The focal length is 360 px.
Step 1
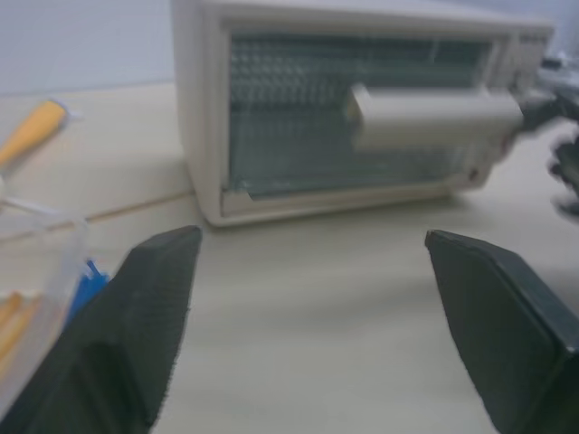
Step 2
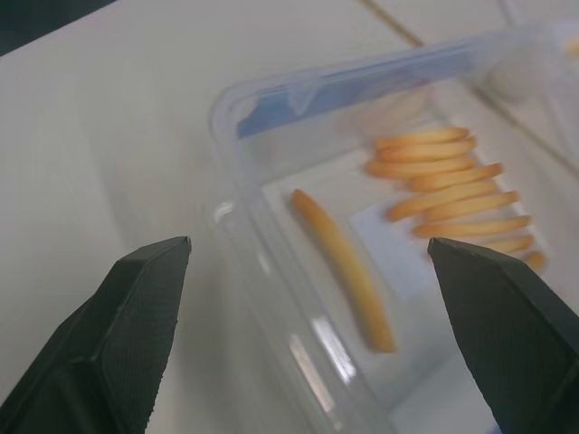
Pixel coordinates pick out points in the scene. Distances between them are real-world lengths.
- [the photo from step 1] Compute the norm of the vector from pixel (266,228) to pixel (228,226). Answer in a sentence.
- A straight line from pixel (266,228) to pixel (228,226) would be 3.5cm long.
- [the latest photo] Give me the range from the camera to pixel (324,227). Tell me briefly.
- In camera coordinates, pixel (324,227) has a depth of 16.0cm.
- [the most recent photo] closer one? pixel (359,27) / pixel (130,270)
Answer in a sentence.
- Of pixel (359,27) and pixel (130,270), the one in front from the camera's view is pixel (130,270).
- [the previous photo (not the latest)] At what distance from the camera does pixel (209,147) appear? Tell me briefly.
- The camera's distance to pixel (209,147) comes out to 27.9cm.
